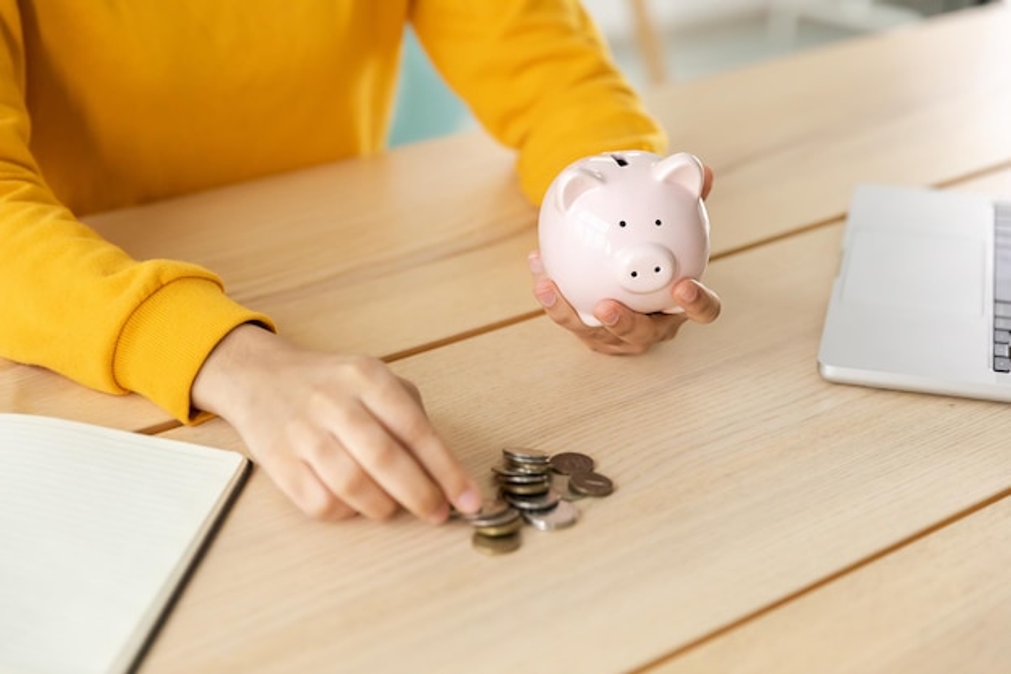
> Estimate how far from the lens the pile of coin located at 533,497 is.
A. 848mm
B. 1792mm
A
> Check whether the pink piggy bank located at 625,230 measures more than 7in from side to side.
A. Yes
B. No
B
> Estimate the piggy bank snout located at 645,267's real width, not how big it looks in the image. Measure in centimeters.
3.1cm
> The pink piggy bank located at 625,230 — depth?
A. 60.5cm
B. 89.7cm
B
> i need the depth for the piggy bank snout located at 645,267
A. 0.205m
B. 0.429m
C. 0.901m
C
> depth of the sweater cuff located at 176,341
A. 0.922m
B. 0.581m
A
